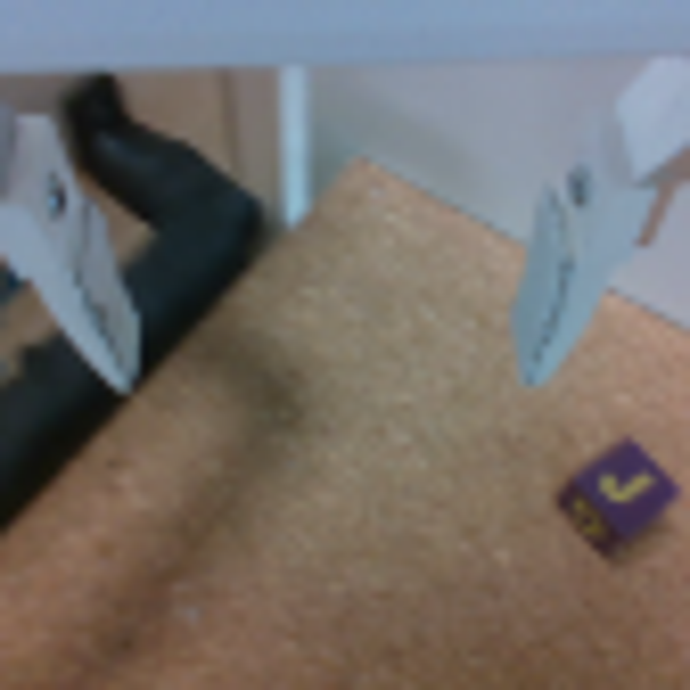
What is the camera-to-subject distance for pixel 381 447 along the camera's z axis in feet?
1.398

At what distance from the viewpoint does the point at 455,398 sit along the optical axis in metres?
0.440

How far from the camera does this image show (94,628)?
1.250 feet

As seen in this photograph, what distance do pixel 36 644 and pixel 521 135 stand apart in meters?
0.376

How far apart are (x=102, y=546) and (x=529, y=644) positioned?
0.197 metres

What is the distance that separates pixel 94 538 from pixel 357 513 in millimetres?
122

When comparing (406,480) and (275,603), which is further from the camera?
(406,480)

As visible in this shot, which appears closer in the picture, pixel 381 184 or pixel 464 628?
pixel 464 628

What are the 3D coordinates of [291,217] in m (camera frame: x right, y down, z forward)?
(-0.035, -0.074, 0.493)

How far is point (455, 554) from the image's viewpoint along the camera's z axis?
0.401m

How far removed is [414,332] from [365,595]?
0.140 m

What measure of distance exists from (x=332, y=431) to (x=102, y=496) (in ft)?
0.372

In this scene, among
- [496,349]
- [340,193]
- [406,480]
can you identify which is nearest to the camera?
[406,480]

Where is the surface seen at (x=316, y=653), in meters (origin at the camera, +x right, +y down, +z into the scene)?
(-0.016, 0.134, 0.378)

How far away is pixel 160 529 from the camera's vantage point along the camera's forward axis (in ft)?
1.320

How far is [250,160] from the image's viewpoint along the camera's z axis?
19.84 inches

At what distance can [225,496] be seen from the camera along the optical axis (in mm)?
411

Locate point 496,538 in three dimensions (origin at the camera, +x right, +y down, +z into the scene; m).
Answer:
(0.067, 0.090, 0.406)

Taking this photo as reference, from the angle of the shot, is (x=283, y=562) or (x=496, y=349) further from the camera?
(x=496, y=349)

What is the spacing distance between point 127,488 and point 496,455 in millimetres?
179

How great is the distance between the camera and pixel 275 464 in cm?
42.0

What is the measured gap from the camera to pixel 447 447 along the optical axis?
0.427m

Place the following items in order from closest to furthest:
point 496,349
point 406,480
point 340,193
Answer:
1. point 406,480
2. point 496,349
3. point 340,193
